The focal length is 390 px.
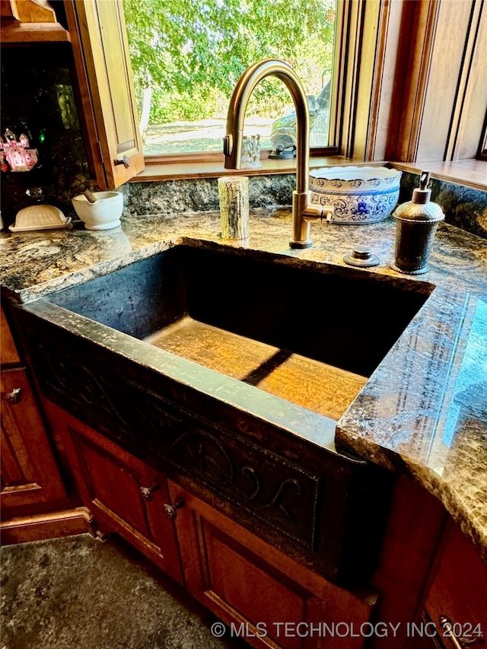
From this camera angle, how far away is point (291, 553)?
0.61 metres

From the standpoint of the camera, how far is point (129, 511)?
102cm

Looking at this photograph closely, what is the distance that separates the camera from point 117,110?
1.06 meters

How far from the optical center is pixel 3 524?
1270mm

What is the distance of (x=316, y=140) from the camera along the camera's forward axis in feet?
4.91

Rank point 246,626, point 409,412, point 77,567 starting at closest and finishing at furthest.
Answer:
point 409,412, point 246,626, point 77,567

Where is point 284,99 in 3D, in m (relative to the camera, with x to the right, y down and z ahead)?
(0.15, -0.81, 1.41)

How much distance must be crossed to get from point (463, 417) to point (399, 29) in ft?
3.98

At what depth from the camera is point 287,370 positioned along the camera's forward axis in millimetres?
1027

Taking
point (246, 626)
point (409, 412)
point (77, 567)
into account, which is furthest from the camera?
point (77, 567)

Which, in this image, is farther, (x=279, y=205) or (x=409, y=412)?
(x=279, y=205)

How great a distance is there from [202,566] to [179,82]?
1466mm

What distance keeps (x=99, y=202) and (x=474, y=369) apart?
1.06m

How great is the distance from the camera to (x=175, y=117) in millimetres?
1416

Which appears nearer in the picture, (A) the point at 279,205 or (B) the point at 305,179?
(B) the point at 305,179

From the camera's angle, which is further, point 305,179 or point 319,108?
point 319,108

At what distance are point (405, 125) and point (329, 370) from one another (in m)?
0.86

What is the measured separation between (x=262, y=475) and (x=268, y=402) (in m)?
0.12

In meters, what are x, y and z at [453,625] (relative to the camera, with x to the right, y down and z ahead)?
(0.26, 0.37, 0.48)

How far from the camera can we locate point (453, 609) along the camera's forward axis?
0.48m

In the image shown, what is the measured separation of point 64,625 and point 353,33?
1.96 m

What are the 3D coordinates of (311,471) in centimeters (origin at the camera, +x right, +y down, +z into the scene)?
(9, 19, 50)

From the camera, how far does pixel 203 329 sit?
48.0 inches
